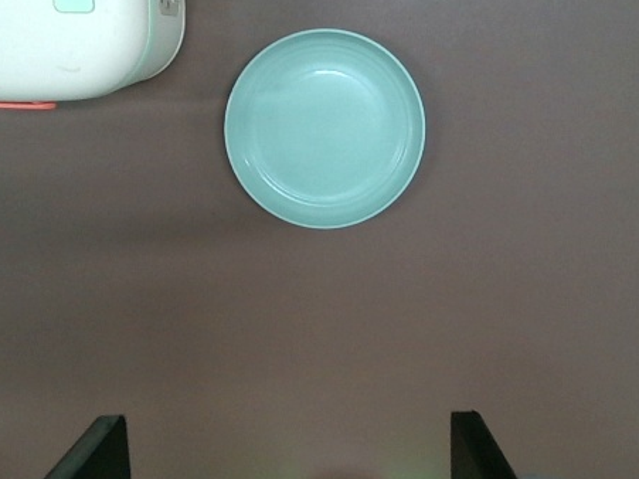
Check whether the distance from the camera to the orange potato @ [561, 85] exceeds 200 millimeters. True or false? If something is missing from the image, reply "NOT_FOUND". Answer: NOT_FOUND
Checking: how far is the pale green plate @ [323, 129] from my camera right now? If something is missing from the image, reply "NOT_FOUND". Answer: 551 millimeters
